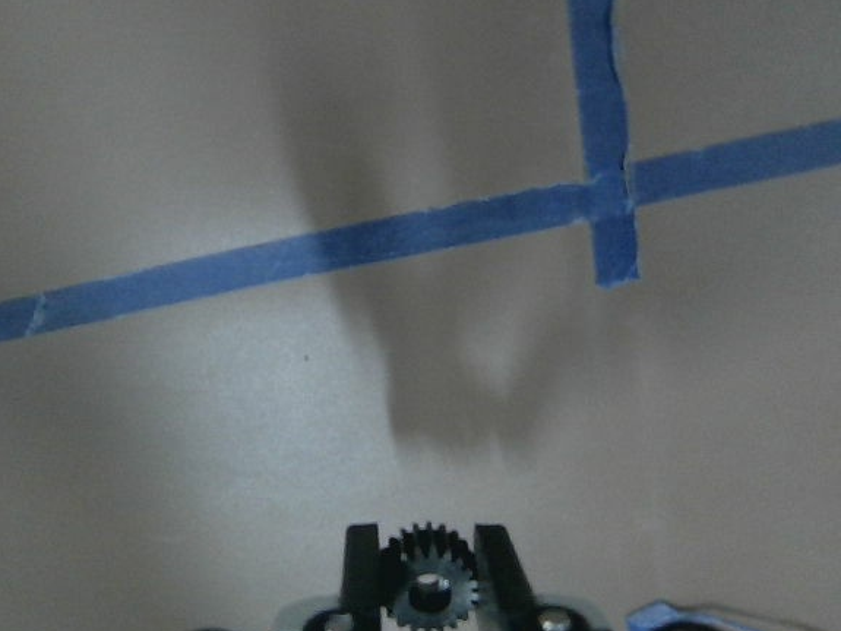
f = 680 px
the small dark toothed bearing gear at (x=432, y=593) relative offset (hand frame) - Right by 0.0 in, down by 0.1 in, back by 0.3 in
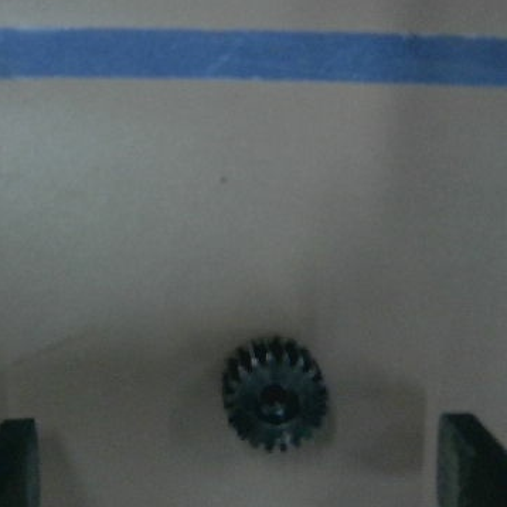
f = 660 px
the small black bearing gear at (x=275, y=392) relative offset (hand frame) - Right by 0.3 in, up by 0.7 in, back by 0.7 in
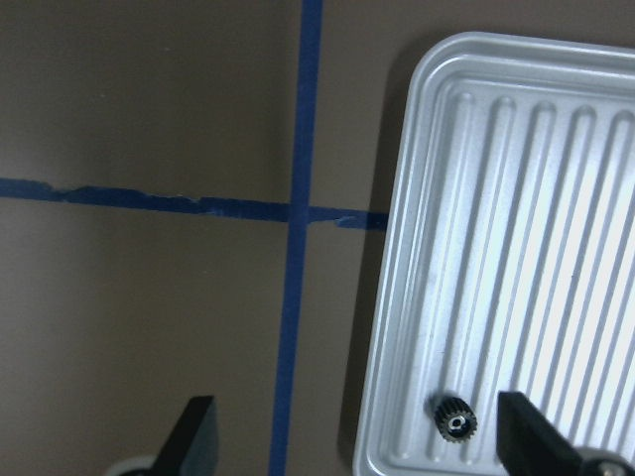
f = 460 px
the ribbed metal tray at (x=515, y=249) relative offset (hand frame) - Right by 3.6 in, up by 1.7 in, forward by 3.6 in
